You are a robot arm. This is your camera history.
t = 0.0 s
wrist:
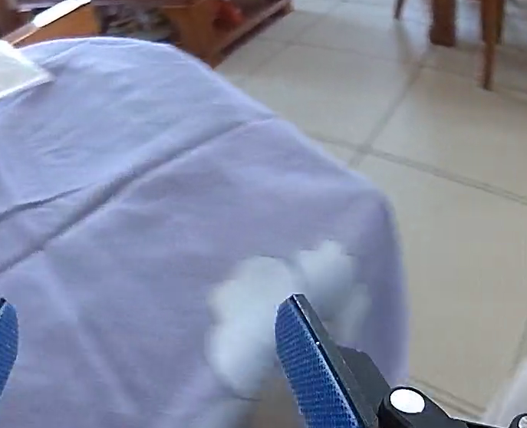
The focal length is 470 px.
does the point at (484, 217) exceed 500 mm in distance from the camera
yes

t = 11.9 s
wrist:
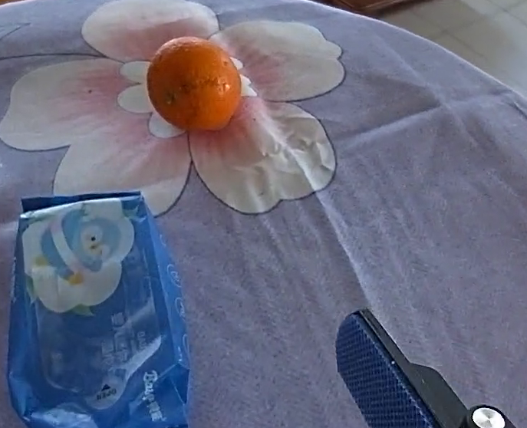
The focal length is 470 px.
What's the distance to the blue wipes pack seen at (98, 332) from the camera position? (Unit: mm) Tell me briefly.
Depth: 120 mm.

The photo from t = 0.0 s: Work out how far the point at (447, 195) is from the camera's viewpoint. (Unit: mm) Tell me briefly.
Approximately 1242 mm.

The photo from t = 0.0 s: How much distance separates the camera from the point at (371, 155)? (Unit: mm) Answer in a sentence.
It's 1406 mm away.

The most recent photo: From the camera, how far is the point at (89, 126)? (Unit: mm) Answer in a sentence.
That's 197 mm.

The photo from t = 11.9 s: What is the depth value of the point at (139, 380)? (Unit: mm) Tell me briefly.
114 mm from the camera.

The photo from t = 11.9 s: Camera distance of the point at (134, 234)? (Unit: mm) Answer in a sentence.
The depth is 139 mm.

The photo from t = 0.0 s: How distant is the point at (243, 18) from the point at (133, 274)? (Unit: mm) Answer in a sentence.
I get 2135 mm.

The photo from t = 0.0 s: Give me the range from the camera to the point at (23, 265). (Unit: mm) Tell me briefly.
Looks like 203 mm.

